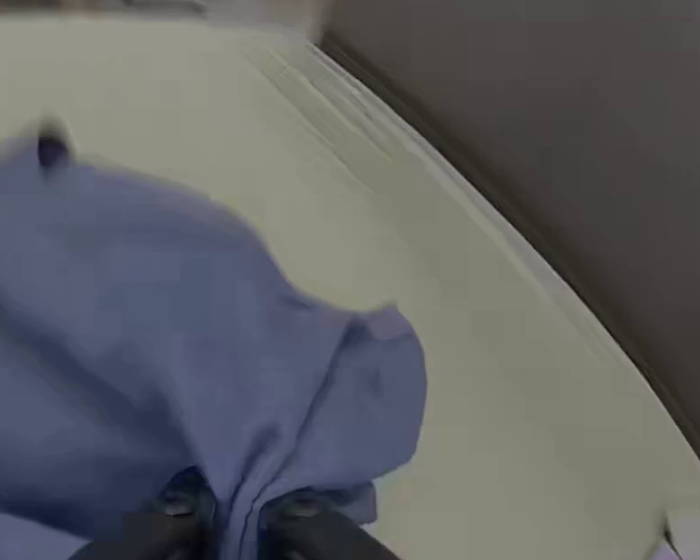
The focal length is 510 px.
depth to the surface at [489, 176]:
31.9 inches.
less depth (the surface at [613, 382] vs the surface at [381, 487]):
The surface at [381, 487].
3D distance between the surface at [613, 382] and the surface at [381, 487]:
15.4 inches.
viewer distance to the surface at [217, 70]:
33.7 inches.
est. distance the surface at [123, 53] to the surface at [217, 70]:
6.9 inches.
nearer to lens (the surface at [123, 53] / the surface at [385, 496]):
The surface at [385, 496].
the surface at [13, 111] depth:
22.1 inches.
